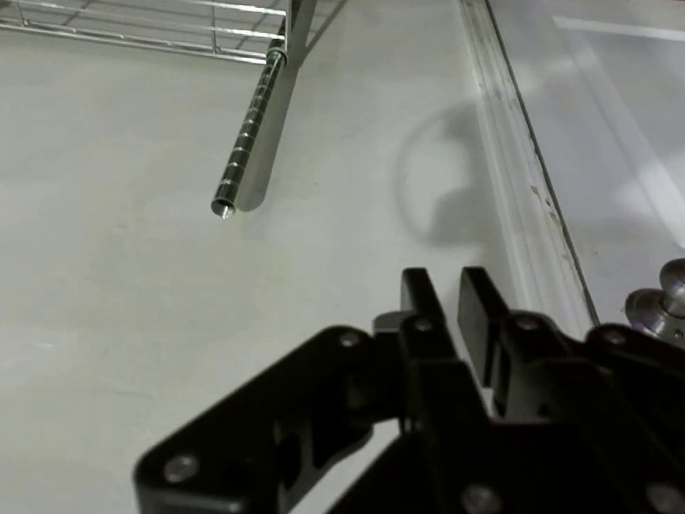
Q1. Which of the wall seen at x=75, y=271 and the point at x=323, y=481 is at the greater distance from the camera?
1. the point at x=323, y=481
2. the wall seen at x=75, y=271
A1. 2

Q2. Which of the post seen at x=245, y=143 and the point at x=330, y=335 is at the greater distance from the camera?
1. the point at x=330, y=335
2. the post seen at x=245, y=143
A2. 2

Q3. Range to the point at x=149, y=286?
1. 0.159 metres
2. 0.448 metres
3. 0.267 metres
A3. 2

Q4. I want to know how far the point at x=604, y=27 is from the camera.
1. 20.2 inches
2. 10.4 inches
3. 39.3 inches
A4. 3

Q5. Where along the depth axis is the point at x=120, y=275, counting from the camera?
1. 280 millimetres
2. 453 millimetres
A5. 2

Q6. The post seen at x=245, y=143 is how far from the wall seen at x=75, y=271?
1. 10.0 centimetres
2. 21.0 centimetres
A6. 2

